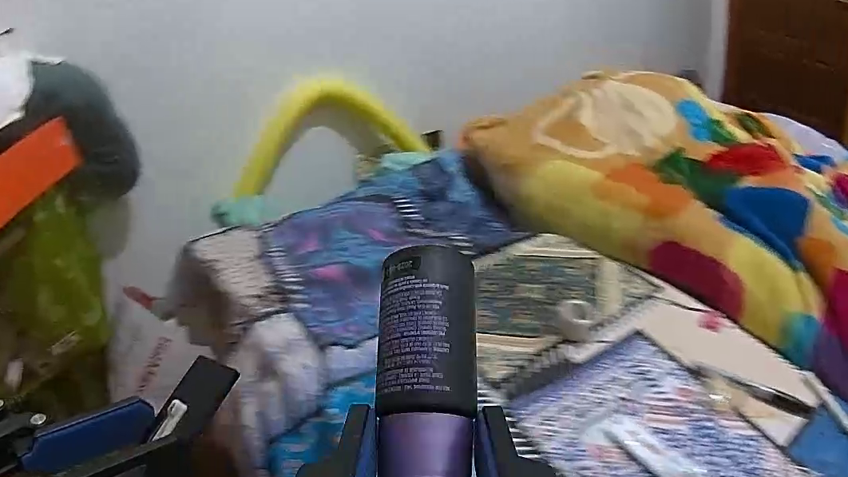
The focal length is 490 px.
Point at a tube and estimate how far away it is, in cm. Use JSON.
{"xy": [425, 376], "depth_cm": 11.1}
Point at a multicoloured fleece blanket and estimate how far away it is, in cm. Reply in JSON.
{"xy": [812, 250], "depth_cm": 44.6}
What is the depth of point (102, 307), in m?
0.753
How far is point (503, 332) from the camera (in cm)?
48.2
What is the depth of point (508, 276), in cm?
56.1
